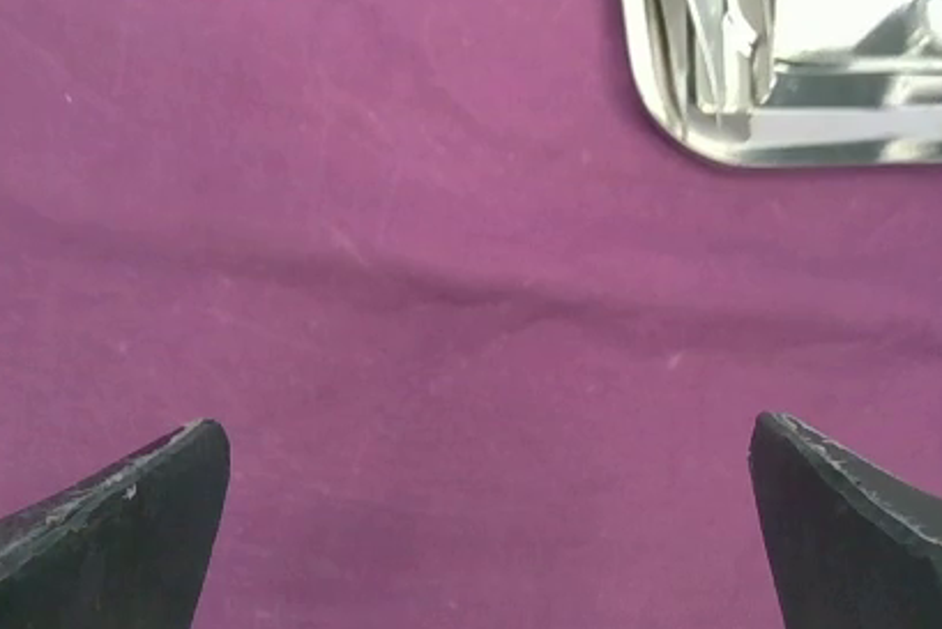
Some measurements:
> Distance of the cloth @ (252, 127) from the gripper fingertips? Report lengths in cm.
About 13.8 cm from the cloth.
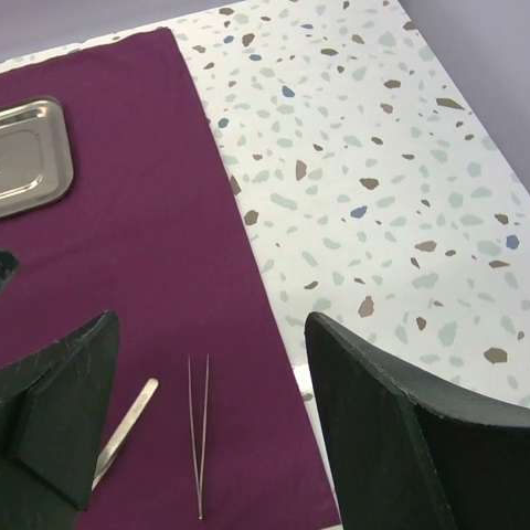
> Distance of the thin silver instrument @ (109, 453) from the gripper fingertips? Report lengths in cm.
About 26.4 cm from the thin silver instrument @ (109, 453).
